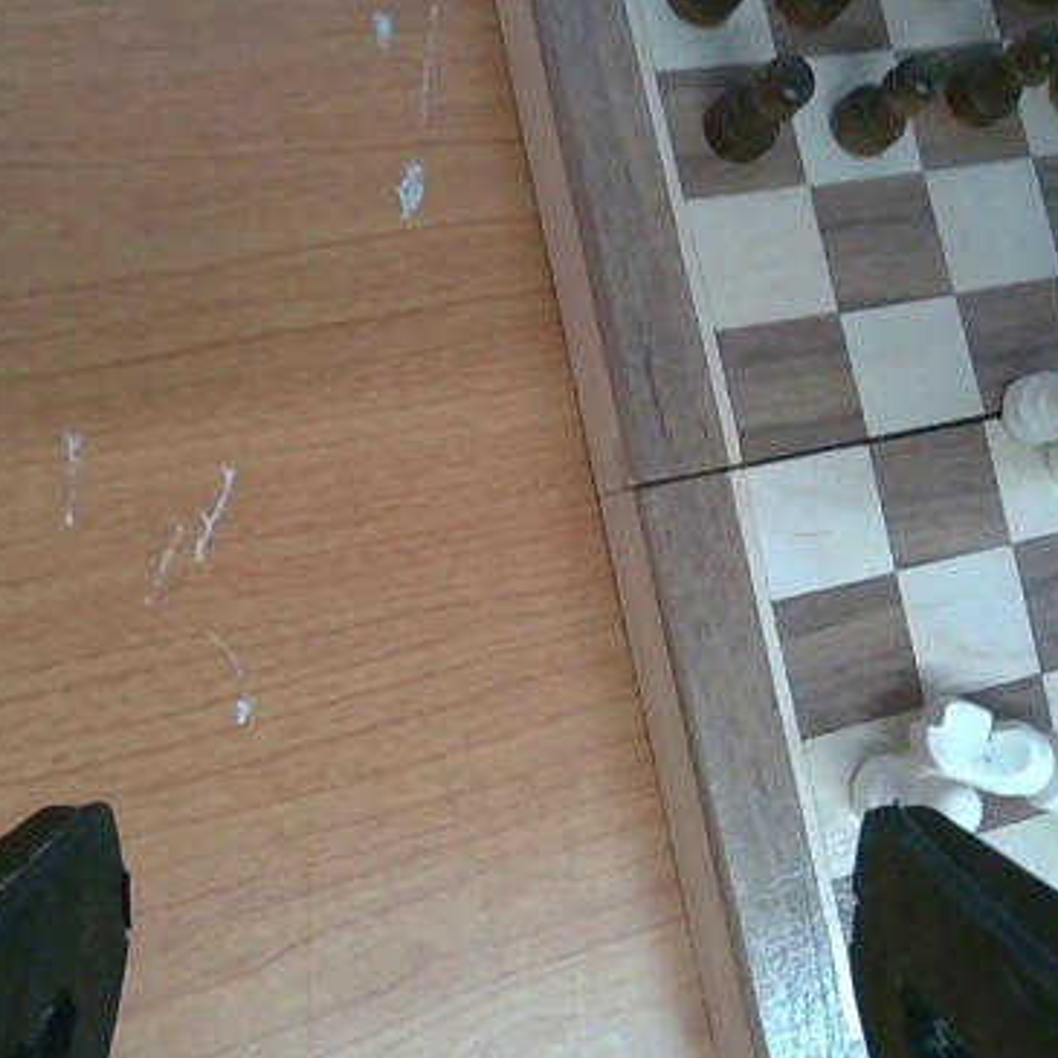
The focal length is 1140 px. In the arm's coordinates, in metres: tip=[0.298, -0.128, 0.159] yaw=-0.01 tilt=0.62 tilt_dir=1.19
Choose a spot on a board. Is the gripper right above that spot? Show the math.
Board: at (804, 323)
Going straight down, the gripper lands at: (311, 724)
Error right in the picture ≈ 0.103 m
Error up in the picture ≈ 0.087 m
Picture right, in the arm's axes = (cos(yaw), sin(yaw)) = (cos(-0.01), sin(-0.01)) = (1.000, -0.010)
Picture up, in the arm's axes = (-sin(yaw), cos(yaw)) = (0.010, 1.000)
Move = error right × picture right + error up × picture up = 0.103 × (1.000, -0.010) + 0.087 × (0.010, 1.000) = (0.104, 0.086) m
New position = tip + move = (0.298, -0.128) + (0.104, 0.086) = (0.402, -0.042) m
Length of the move = √(0.104² + 0.086²) = 0.135 m
Lined up (within 0.02 m)? 0.135 ≥ 0.02, so no
